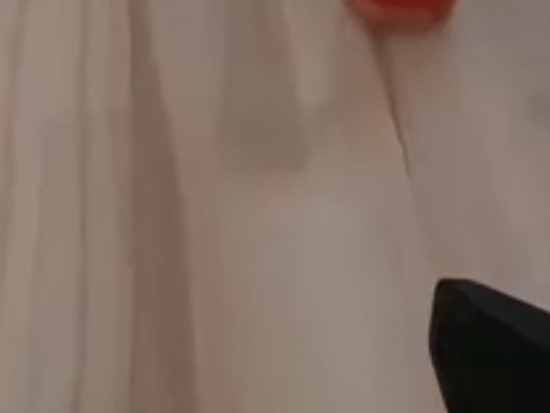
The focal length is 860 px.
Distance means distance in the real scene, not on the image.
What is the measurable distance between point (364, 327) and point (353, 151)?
0.101 m

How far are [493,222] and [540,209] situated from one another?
2.5cm

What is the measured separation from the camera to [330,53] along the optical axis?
491 mm

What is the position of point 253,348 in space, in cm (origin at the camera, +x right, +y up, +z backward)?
(-1.1, -6.2, -37.9)

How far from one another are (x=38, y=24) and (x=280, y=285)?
0.227m

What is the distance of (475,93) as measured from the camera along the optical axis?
0.477 metres

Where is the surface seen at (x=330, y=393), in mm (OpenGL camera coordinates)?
(21, -78, -370)

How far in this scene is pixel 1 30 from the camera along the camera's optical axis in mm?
492

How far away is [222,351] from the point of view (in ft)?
1.237

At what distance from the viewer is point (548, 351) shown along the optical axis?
0.091 m

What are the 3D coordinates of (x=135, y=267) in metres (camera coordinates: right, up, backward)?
(-0.067, -0.029, -0.400)

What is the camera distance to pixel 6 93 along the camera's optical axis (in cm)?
46.3

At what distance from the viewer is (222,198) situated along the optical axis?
0.426 meters

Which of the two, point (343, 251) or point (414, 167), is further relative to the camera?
point (414, 167)

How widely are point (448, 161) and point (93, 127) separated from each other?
0.604 ft

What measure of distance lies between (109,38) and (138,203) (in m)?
0.124

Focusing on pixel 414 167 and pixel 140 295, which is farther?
pixel 414 167

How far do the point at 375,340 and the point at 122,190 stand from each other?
143 millimetres

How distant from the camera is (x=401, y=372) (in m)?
0.377

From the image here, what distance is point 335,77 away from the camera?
1.574ft

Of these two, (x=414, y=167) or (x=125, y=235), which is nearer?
(x=125, y=235)
